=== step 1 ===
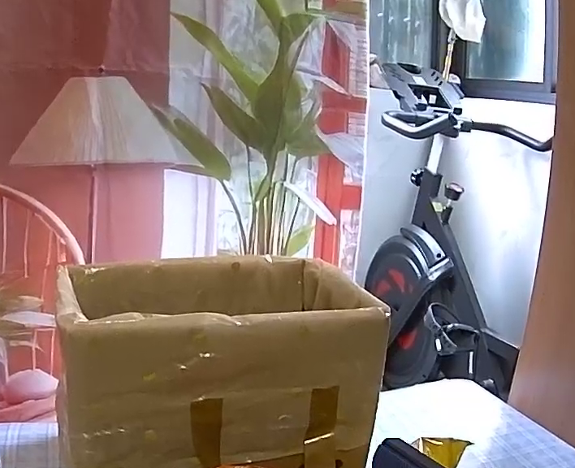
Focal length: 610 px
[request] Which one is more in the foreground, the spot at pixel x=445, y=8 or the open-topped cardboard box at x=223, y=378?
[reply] the open-topped cardboard box at x=223, y=378
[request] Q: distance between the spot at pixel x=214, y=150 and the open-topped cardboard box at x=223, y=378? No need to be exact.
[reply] 474 mm
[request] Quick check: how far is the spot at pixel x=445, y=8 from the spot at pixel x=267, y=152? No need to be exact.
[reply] 1440 mm
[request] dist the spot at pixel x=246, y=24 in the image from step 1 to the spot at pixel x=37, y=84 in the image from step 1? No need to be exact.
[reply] 334 mm
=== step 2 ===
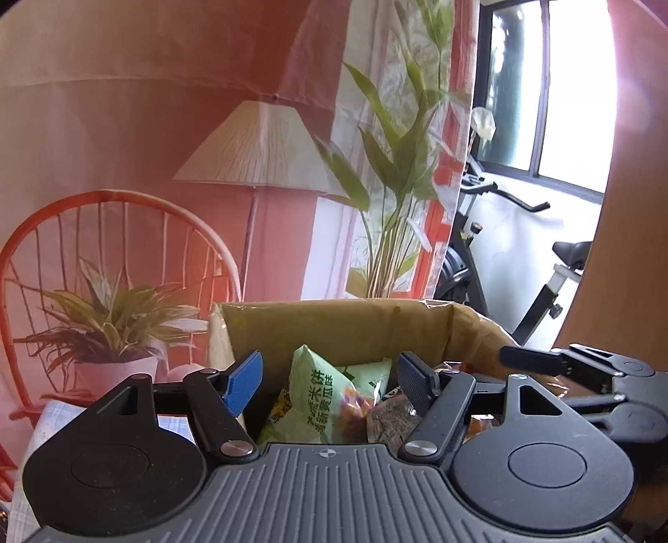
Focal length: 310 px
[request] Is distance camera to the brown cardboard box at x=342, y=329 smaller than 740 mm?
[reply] yes
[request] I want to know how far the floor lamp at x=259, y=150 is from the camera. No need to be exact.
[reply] 391 mm
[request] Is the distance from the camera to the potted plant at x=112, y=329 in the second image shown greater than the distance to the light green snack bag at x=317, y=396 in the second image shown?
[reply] yes
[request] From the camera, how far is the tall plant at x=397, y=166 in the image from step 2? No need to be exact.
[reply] 540 mm
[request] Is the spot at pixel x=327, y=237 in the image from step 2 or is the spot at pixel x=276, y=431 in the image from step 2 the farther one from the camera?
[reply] the spot at pixel x=327, y=237 in the image from step 2
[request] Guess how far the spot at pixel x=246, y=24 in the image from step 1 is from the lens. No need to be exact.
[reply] 884 mm
